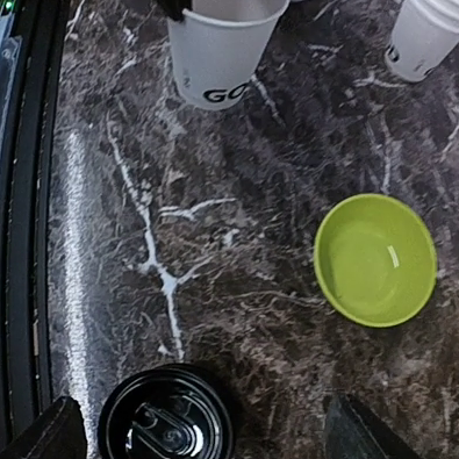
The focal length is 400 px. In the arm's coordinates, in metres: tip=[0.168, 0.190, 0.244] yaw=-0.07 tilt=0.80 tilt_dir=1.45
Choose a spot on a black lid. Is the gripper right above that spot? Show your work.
Black lid: at (165, 428)
Going straight down, the gripper lands at: (195, 381)
Gap right in the image ≈ -0.021 m
Gap up in the image ≈ -0.035 m
Image right, in the arm's axes = (cos(yaw), sin(yaw)) = (cos(-0.07), sin(-0.07)) = (0.998, -0.070)
Image up, in the arm's axes = (-sin(yaw), cos(yaw)) = (0.070, 0.998)
Move = gap right × image right + gap up × image up = -0.021 × (0.998, -0.070) + (-0.035) × (0.070, 0.998) = (-0.023, -0.033) m
Target = tip + move = (0.168, 0.190) + (-0.023, -0.033) = (0.145, 0.157) m
Length of the move = √((-0.023)² + (-0.033)²) = 0.040 m
Lined up (within 0.02 m)? 0.040 ≥ 0.02, so no
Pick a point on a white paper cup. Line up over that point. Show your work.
White paper cup: at (217, 47)
Going straight down, the gripper lands at: (195, 381)
Gap right in the image ≈ 0.013 m
Gap up in the image ≈ 0.205 m
Image right, in the arm's axes = (cos(yaw), sin(yaw)) = (cos(-0.07), sin(-0.07)) = (0.998, -0.070)
Image up, in the arm's axes = (-sin(yaw), cos(yaw)) = (0.070, 0.998)
Move = gap right × image right + gap up × image up = 0.013 × (0.998, -0.070) + 0.205 × (0.070, 0.998) = (0.027, 0.204) m
Target = tip + move = (0.168, 0.190) + (0.027, 0.204) = (0.195, 0.394) m
Length of the move = √(0.027² + 0.204²) = 0.206 m
Already lined up (within 0.02 m)? 0.206 ≥ 0.02, so no
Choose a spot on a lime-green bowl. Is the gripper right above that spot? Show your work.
Lime-green bowl: at (374, 251)
Going straight down, the gripper lands at: (195, 381)
Gap right in the image ≈ 0.167 m
Gap up in the image ≈ 0.105 m
Image right, in the arm's axes = (cos(yaw), sin(yaw)) = (cos(-0.07), sin(-0.07)) = (0.998, -0.070)
Image up, in the arm's axes = (-sin(yaw), cos(yaw)) = (0.070, 0.998)
Move = gap right × image right + gap up × image up = 0.167 × (0.998, -0.070) + 0.105 × (0.070, 0.998) = (0.174, 0.093) m
Target = tip + move = (0.168, 0.190) + (0.174, 0.093) = (0.342, 0.283) m
Length of the move = √(0.174² + 0.093²) = 0.197 m
Lined up (within 0.02 m)? 0.197 ≥ 0.02, so no
